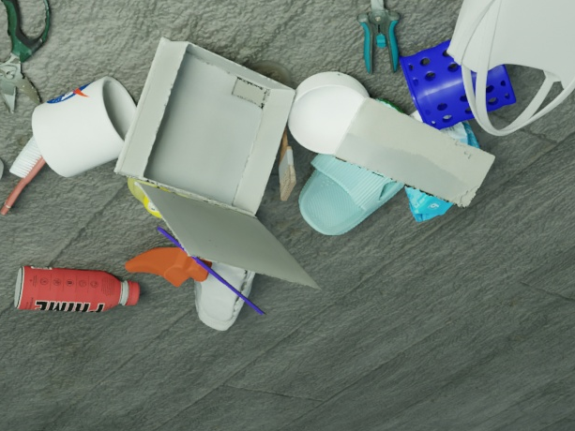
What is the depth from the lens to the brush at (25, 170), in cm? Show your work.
Edges: (41, 154), (0, 213)
True span across the line of sight ≈ 9.1 cm
Span in pixels = √((41 − 0)² + (213 − 154)²) = 72 px
Focal length ≈ 860 px
Depth = focal length × true span ÷ span in pixels = 860 × 9.1 ÷ 72 = 108.7 cm
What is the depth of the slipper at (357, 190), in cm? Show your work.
Edges: (314, 156), (400, 191)
True span across the line of sight ≈ 12.5 cm
Span in pixels = √((400 − 314)² + (191 − 156)²) = 93 px
Depth = focal length × true span ÷ span in pixels = 860 × 12.5 ÷ 93 = 115.6 cm
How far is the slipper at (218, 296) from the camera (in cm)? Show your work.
Edges: (235, 265), (213, 329)
True span across the line of sight ≈ 10.2 cm
Span in pixels = √((235 − 213)² + (329 − 265)²) = 68 px
Depth = focal length × true span ÷ span in pixels = 860 × 10.2 ÷ 68 = 129.0 cm
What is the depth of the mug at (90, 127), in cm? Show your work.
Edges: (36, 147), (135, 105)
True span across the line of sight ≈ 12.6 cm
Span in pixels = √((135 − 36)² + (147 − 105)²) = 108 px
Depth = focal length × true span ÷ span in pixels = 860 × 12.6 ÷ 108 = 100.3 cm
